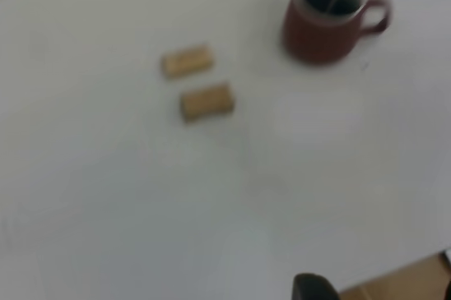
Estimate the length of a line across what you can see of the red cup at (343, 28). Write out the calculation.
True size ≈ 13.4 cm
Opposite edges: (282, 28), (386, 28)
Apparent size = 386 − 282 = 104 px
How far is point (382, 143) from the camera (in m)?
0.586
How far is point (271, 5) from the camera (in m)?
0.655
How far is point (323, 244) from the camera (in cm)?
54.6
